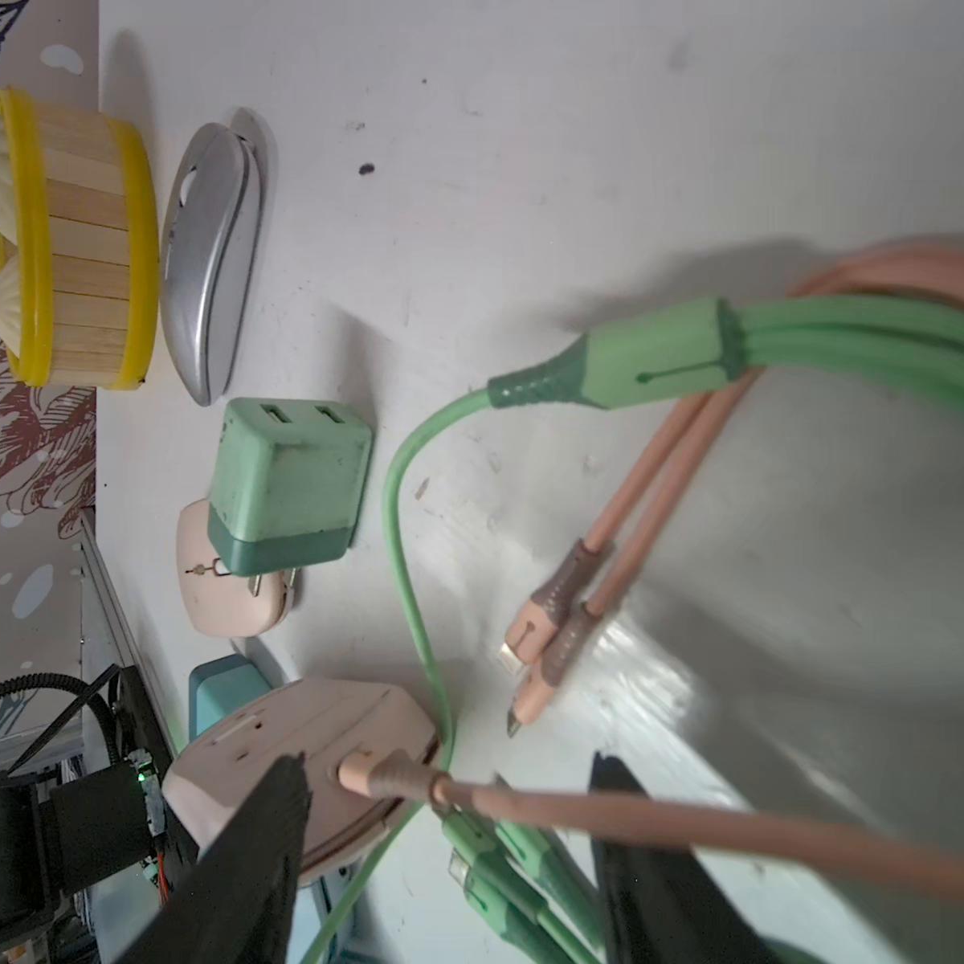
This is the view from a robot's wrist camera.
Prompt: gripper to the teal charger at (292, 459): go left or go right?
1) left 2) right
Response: 1

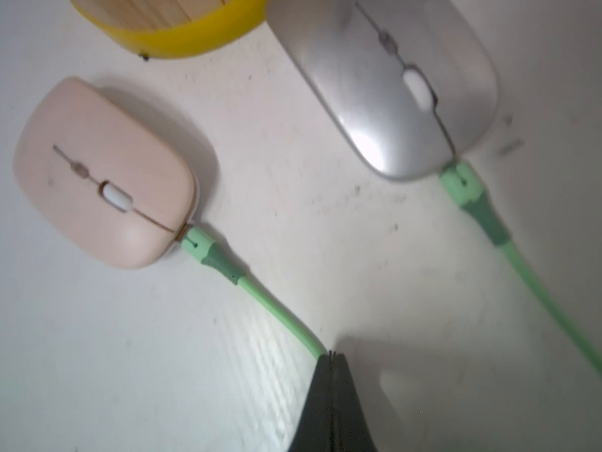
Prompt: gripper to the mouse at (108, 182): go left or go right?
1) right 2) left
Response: 2

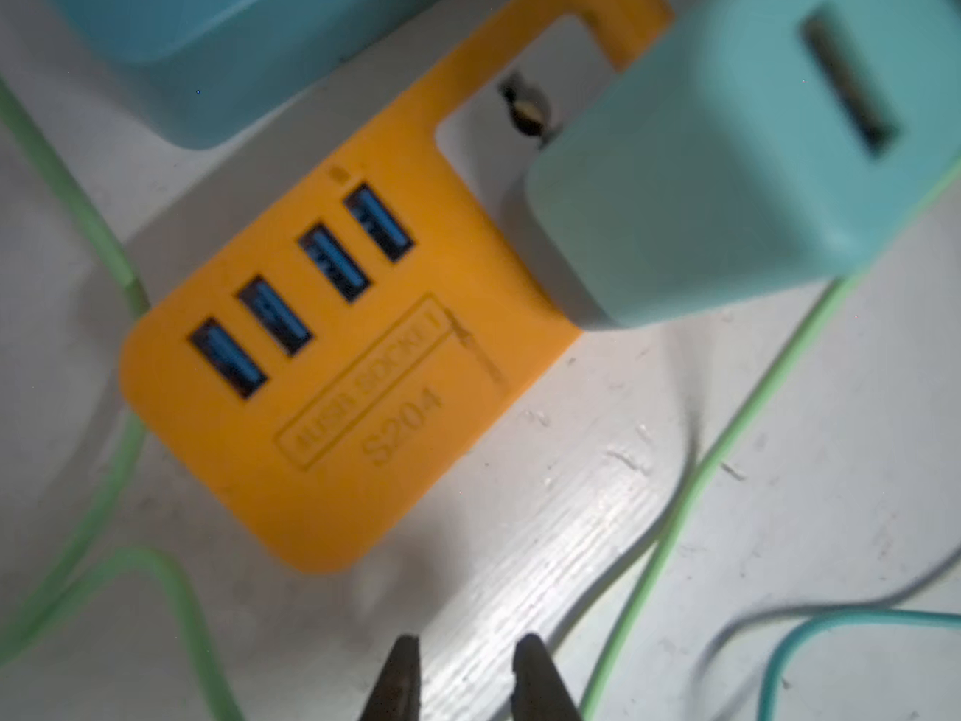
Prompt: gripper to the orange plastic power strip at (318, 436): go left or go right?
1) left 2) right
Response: 1

